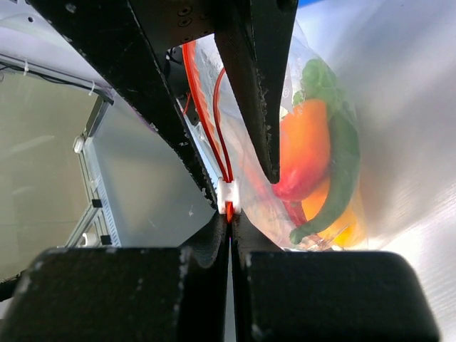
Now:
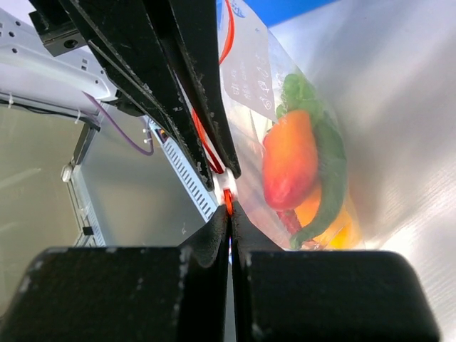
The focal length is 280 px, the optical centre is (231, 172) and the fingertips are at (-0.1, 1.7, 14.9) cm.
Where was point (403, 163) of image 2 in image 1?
[418, 162]
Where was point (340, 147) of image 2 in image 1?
[355, 142]
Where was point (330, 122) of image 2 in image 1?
[348, 115]
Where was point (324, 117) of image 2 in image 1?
[342, 109]
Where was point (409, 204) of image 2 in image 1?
[419, 204]
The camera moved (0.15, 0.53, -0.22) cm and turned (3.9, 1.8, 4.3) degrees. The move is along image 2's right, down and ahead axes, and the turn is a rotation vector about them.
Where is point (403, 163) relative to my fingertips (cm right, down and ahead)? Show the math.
Match in image 1: (418, 162)
Lens distortion: small
Without the rotation = (418, 162) rotated by (-3.9, -1.8, -4.3) degrees = (405, 168)
Parallax in y = 168 - 163 = 5 px, too small to triangulate
Depth ≈ 31.7 cm
Right of the camera ≈ 19.8 cm
Down from the camera ≈ -1.1 cm
Offset = (right, down, depth) - fingertips = (19.8, -1.1, 31.7) - (-0.1, 1.7, 14.9) = (19.9, -2.8, 16.8) cm
If I closed now, would that point be between the fingertips? no
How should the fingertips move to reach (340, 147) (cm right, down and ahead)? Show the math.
Match in image 1: (355, 142)
Lens distortion: small
Without the rotation = (355, 142) rotated by (-3.9, -1.8, -4.3) degrees = (342, 153)
Parallax in y = 153 - 147 = 6 px, too small to triangulate
Depth ≈ 35.9 cm
Right of the camera ≈ 14.2 cm
Down from the camera ≈ -3.3 cm
Offset = (right, down, depth) - fingertips = (14.2, -3.3, 35.9) - (-0.1, 1.7, 14.9) = (14.3, -5.0, 21.0) cm
If I closed now, would that point be between the fingertips? no
